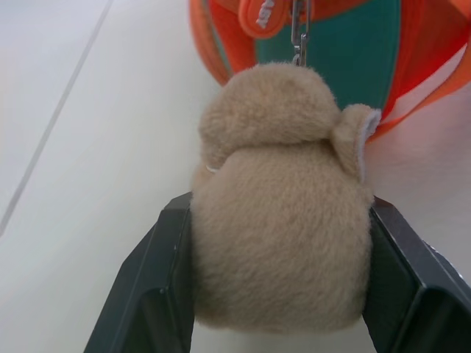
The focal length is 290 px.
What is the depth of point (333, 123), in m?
0.075
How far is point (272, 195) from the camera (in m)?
0.069
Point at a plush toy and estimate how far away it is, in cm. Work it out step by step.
Location: (283, 198)
Endpoints: (273, 332), (291, 64)
Span in the image = sqrt((291 - 273)^2 + (332 - 64)^2) = 269 px
Physical span ≈ 6.9 cm
Depth = focal length * physical span / span in the image = 290 * 6.9 / 269 = 7.4 cm
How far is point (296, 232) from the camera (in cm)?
6.6
